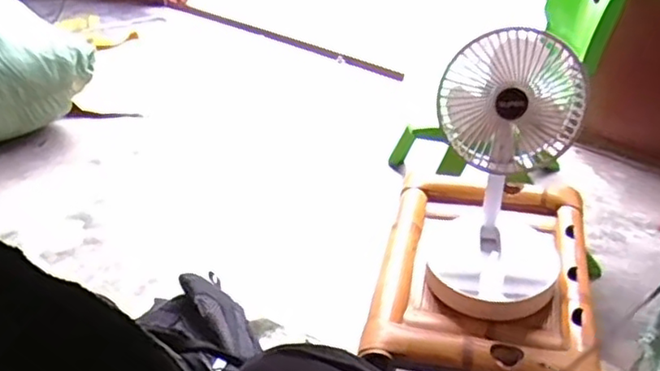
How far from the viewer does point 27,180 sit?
149.9 centimetres

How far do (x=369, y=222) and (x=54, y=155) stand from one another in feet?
2.561

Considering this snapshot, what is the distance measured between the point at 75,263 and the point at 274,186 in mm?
528

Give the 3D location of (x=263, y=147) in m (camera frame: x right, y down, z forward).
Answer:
(-0.165, -0.095, 1.620)

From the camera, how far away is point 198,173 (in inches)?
61.21

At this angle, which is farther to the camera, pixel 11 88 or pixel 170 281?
pixel 11 88

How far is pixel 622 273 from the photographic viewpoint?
1.227 m

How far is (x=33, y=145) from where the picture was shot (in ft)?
5.285

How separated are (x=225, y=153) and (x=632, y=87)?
0.970 metres

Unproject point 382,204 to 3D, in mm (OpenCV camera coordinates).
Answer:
(132, 49, 1606)

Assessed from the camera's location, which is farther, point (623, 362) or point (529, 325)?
point (623, 362)

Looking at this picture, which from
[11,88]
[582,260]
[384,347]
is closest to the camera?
[384,347]

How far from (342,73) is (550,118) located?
1.299m

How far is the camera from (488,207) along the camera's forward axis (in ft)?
2.865

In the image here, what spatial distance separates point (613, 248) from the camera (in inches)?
50.10

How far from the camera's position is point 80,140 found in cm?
162.7

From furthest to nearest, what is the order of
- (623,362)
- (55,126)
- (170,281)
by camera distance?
(55,126)
(170,281)
(623,362)

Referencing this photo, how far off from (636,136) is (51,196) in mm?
1421

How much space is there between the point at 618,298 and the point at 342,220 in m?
0.684

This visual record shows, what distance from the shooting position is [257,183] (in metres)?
1.592

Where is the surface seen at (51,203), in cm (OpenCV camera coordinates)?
(-60.7, 4.0, 142.3)

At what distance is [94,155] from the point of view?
5.183 ft

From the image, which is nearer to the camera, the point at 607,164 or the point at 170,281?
the point at 170,281
